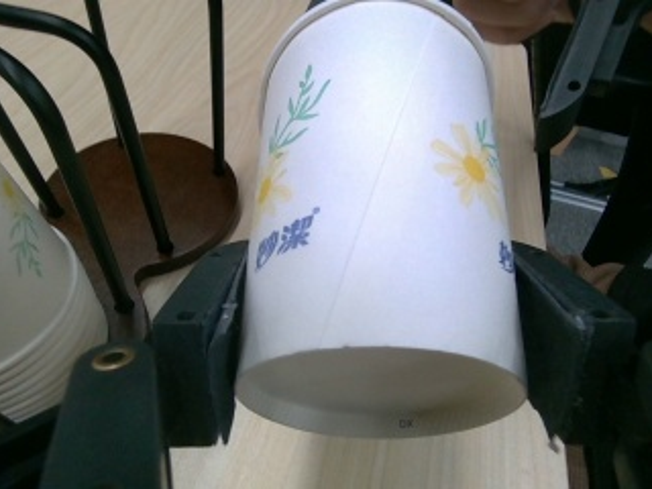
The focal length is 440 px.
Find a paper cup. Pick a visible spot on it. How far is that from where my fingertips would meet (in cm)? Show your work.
Where the fingertips would meet: at (368, 274), depth: about 11.4 cm
Paper cup: at (382, 357), depth: about 6.0 cm
Ahead = object depth - fingertip depth = 6.0 - 11.4 = -5.4 cm
Right of the fingertips: about -0.3 cm
Down from the fingertips: about 0.8 cm
Total distance = sqrt(ahead^2 + right^2 + down^2) = sqrt((-5.4)^2 + (-0.3)^2 + 0.8^2) = 5.5 cm
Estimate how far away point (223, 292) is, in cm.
7.2
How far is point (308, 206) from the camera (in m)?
0.071
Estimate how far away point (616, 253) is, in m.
0.458
